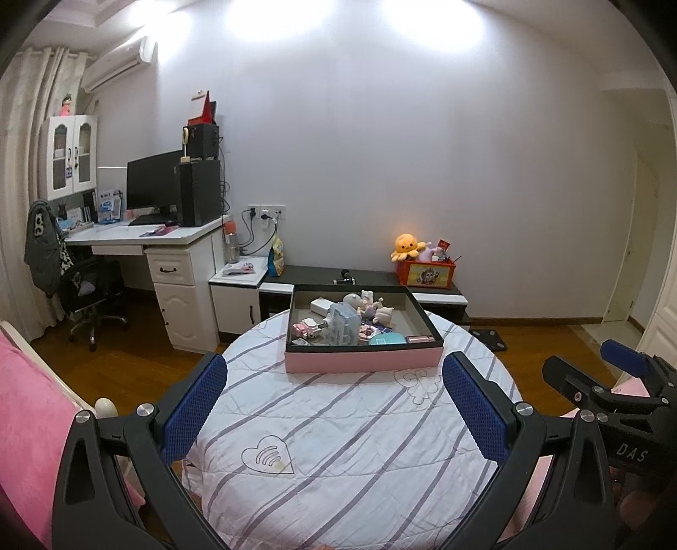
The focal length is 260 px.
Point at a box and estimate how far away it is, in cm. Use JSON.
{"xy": [410, 320], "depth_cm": 58.8}
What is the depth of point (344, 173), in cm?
147.7
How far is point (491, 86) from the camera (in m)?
1.157
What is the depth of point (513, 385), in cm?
38.3
